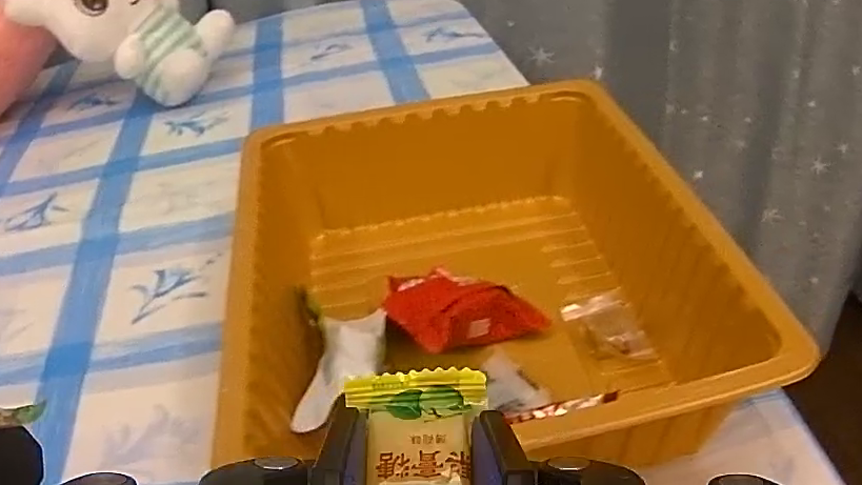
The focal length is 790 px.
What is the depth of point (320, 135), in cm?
45.4
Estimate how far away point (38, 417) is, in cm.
36.2
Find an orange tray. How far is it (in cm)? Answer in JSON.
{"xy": [534, 189], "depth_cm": 47.9}
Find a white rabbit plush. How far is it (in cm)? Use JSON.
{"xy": [106, 8], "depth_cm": 60.3}
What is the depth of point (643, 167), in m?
0.382
